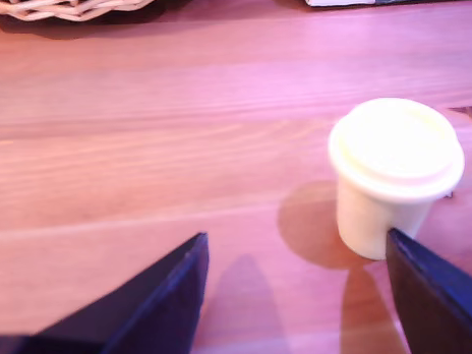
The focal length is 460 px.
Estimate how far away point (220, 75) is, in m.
0.232
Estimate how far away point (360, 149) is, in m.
0.128
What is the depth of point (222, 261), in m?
0.150
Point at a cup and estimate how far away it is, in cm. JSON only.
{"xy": [394, 150], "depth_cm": 12.8}
